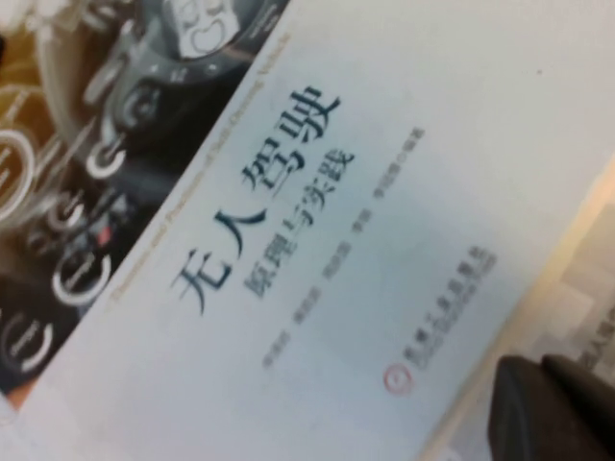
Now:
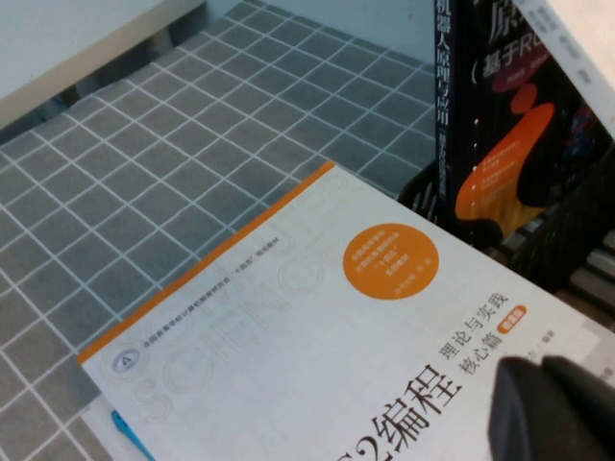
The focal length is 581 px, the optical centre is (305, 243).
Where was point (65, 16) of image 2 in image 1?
out of view
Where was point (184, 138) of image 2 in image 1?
out of view
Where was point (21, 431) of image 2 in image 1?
out of view
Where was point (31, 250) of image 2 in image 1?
out of view
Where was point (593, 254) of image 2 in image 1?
out of view
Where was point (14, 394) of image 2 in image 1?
out of view
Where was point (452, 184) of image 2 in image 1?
out of view
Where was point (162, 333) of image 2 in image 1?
out of view
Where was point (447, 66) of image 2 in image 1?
out of view
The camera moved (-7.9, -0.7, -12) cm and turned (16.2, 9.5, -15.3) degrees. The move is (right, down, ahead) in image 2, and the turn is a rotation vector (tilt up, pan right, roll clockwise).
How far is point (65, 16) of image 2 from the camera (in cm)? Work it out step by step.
Match in image 1: out of view, so can't triangulate
Depth by eye: about 69.4 cm
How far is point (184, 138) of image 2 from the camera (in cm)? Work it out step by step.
Match in image 1: out of view, so can't triangulate
Depth by eye: about 55.7 cm
